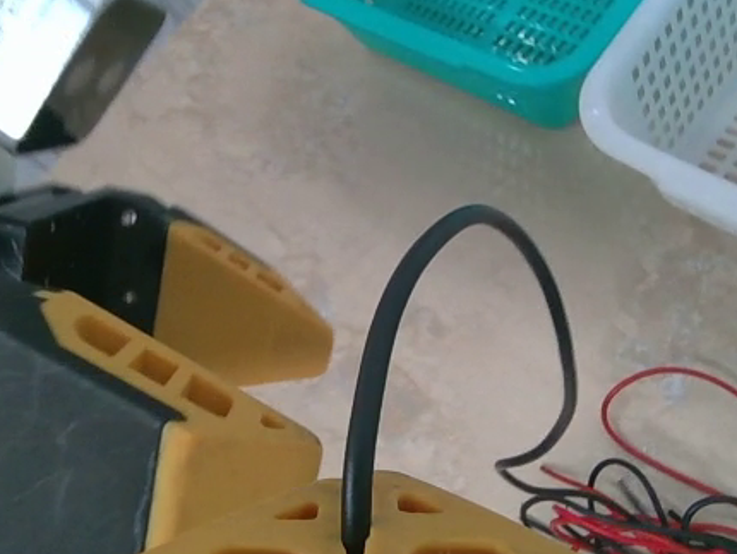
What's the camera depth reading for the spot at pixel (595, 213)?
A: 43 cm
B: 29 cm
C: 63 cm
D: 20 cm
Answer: A: 43 cm
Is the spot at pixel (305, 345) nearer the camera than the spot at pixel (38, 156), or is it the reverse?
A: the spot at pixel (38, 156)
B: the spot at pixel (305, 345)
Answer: B: the spot at pixel (305, 345)
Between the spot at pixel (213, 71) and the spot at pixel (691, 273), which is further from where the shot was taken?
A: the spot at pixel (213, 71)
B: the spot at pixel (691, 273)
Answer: A: the spot at pixel (213, 71)
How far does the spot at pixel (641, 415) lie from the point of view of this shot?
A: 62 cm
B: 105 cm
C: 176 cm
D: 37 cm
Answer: D: 37 cm
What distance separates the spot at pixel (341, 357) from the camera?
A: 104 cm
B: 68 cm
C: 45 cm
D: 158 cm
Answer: C: 45 cm
